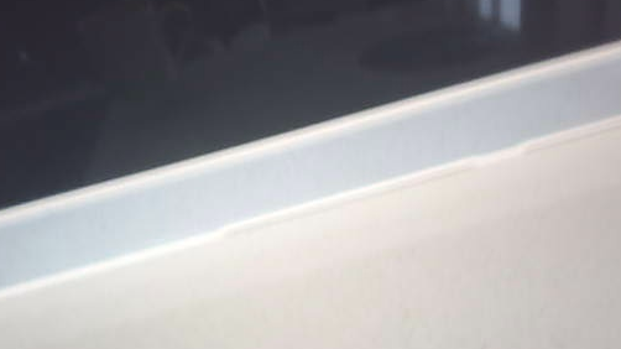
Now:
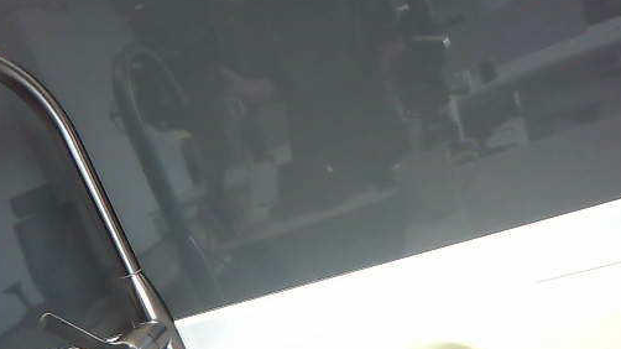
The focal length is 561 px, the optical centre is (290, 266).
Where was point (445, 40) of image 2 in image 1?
out of view
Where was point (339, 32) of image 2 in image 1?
out of view
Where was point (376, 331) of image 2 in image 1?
[8, 321]
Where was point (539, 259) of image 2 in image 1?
[238, 210]
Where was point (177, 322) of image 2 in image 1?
out of view
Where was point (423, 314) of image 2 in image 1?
[82, 292]
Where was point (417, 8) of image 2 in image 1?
out of view
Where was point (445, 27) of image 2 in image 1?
out of view
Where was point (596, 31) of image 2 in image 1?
out of view
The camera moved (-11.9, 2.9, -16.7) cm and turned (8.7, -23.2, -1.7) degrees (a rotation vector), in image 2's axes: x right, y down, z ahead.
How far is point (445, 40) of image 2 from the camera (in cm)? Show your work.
Match in image 1: out of view, so can't triangulate
Estimated depth ≈ 53.0 cm
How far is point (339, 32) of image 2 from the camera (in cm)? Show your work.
Match in image 1: out of view, so can't triangulate
Estimated depth ≈ 54.8 cm
